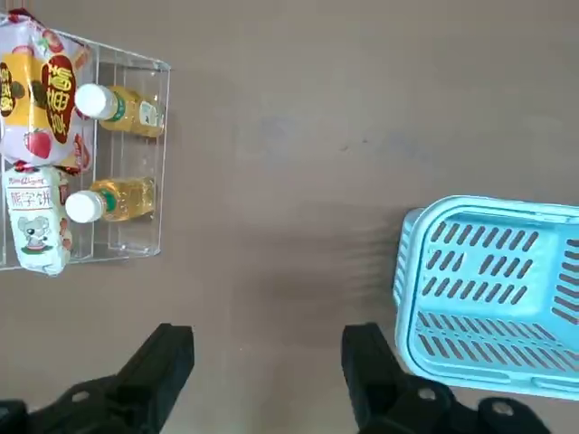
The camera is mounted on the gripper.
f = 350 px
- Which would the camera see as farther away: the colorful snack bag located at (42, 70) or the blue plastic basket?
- the blue plastic basket
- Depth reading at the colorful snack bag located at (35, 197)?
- 17.0 in
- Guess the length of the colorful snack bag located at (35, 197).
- 5.3 in
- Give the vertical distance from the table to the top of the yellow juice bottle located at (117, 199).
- 6.4 in
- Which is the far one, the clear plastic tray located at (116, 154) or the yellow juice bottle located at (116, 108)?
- the clear plastic tray
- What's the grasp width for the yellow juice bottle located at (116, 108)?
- 2.3 in
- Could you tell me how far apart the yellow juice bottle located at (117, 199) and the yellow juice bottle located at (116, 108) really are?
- 4.8 in
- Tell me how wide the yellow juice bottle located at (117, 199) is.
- 2.4 in
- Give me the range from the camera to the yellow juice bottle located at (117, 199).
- 19.0 in
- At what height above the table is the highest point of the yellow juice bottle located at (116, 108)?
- 6.4 in
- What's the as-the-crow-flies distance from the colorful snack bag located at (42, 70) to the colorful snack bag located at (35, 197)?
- 6.1 in
